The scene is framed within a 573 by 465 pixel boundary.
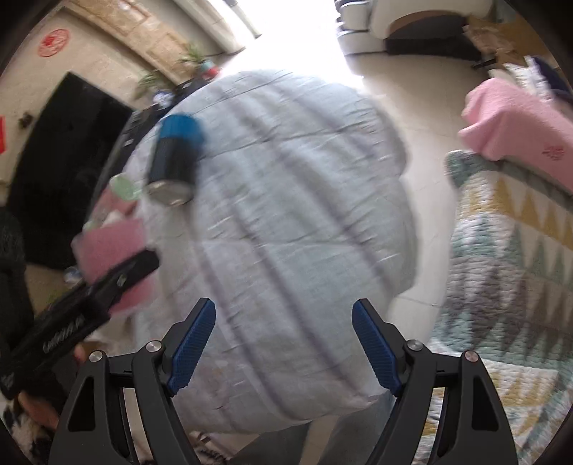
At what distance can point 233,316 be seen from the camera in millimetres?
185

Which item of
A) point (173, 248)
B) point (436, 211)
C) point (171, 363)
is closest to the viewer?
point (171, 363)

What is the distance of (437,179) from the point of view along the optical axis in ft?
2.41

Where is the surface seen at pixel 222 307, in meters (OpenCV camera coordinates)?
(-0.055, 0.057, 0.193)

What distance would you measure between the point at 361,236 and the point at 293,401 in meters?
0.14

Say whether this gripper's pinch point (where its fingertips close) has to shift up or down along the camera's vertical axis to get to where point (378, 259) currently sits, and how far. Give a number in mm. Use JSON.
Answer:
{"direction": "up", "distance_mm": 26}

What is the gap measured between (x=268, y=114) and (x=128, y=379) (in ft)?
0.86

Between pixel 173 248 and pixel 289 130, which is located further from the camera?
pixel 173 248

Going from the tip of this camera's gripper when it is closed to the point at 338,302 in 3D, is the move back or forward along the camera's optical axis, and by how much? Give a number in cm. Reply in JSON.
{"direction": "forward", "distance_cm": 2.4}

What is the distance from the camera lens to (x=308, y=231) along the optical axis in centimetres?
17.3

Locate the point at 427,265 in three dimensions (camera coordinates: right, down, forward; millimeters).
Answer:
(543, 77, 697)

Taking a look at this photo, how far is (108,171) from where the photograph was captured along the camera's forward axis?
1306mm

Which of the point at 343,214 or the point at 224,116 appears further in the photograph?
the point at 224,116

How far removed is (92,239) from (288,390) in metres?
0.19

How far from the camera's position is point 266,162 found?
0.21m

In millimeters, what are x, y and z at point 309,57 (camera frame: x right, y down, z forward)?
(206, -1418, 1210)

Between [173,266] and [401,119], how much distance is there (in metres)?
1.15

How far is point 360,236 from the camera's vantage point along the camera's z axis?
15.7cm

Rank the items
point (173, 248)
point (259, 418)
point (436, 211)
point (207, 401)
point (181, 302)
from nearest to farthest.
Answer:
point (259, 418) → point (207, 401) → point (181, 302) → point (173, 248) → point (436, 211)

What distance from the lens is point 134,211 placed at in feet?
1.03

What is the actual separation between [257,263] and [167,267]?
5.16 inches

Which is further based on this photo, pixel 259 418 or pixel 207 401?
pixel 207 401

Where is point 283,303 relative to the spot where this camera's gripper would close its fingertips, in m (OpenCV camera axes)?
(0.000, 0.009, 0.039)

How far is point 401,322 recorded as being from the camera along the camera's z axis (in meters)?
0.69

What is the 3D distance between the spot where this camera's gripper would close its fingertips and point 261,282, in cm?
5.5

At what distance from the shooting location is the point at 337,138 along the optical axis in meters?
0.18

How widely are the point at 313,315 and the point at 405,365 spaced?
0.314 ft
